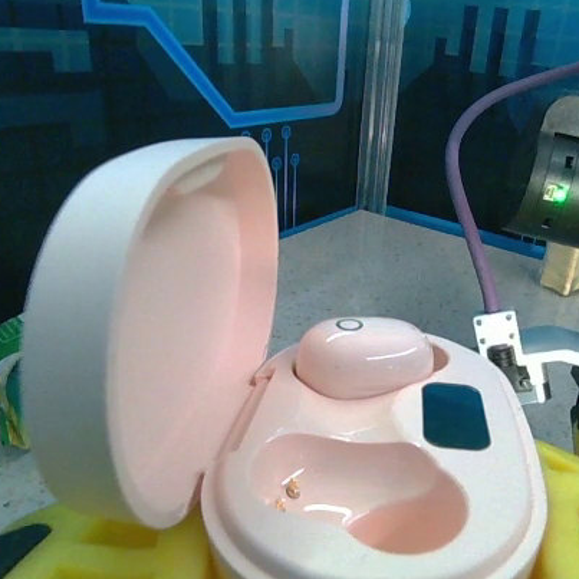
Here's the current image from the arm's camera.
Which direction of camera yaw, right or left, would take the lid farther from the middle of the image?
right
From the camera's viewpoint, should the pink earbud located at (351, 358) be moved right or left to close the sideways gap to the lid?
left
